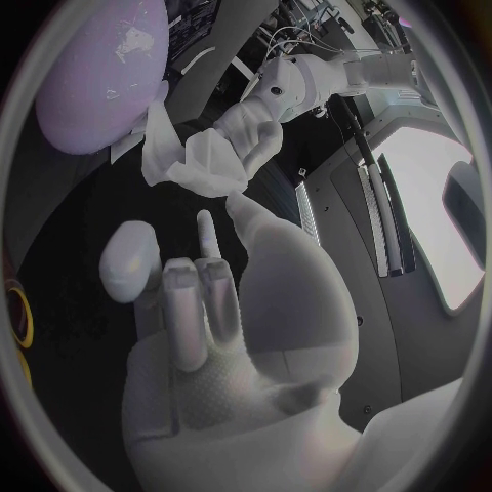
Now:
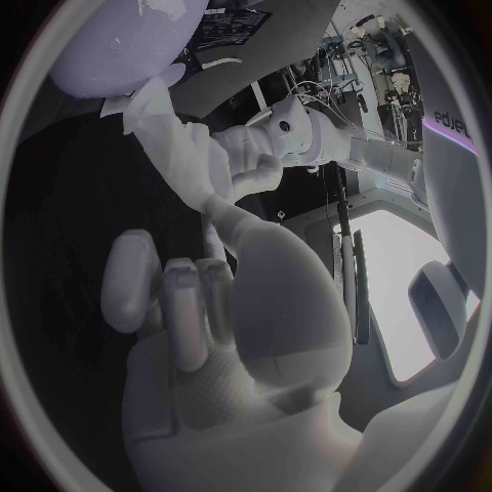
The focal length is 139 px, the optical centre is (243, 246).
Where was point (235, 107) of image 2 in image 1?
[224, 90]
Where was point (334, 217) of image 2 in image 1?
[356, 153]
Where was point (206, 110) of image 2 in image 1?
[199, 109]
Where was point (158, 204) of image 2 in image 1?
[185, 212]
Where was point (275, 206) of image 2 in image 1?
[294, 165]
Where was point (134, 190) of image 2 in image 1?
[160, 210]
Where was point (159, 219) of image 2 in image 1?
[190, 225]
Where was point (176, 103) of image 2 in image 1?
[172, 116]
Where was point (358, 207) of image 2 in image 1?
[377, 133]
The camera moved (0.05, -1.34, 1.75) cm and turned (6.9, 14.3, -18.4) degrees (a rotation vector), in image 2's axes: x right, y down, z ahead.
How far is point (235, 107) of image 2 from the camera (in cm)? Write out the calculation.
Same point in image 1: (224, 90)
Lens distortion: too large to triangulate
Depth ~ 191.5 cm
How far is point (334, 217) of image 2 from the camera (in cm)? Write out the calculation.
Same point in image 1: (356, 153)
Lens distortion: too large to triangulate
Depth ~ 219.5 cm
